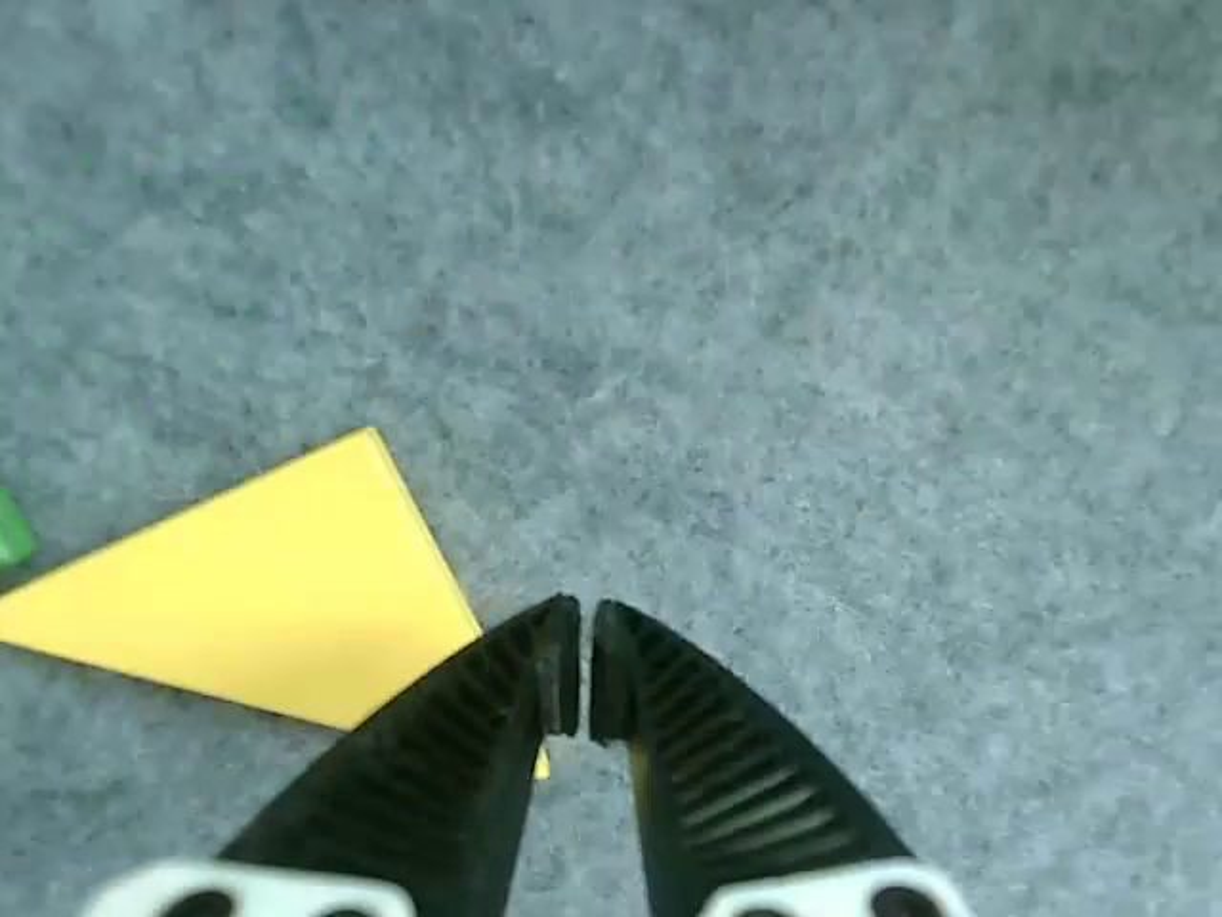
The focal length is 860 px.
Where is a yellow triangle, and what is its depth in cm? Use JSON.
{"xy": [298, 597], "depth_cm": 14.7}
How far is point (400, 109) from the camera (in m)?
0.136
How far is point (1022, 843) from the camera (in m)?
0.181
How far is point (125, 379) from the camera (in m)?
0.137
